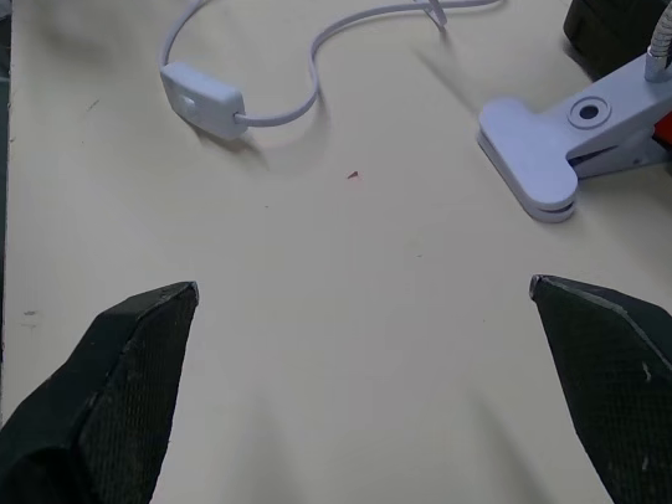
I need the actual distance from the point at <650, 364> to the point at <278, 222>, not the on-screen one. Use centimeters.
From the point at <650, 364> to the point at <278, 222> it is 18.0 cm.

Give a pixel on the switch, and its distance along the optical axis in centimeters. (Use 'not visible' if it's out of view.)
<203, 101>, 24.5 cm

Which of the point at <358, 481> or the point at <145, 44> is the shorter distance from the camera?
For the point at <358, 481> versus the point at <145, 44>, closer to the camera is the point at <358, 481>.

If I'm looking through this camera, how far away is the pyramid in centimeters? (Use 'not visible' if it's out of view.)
not visible

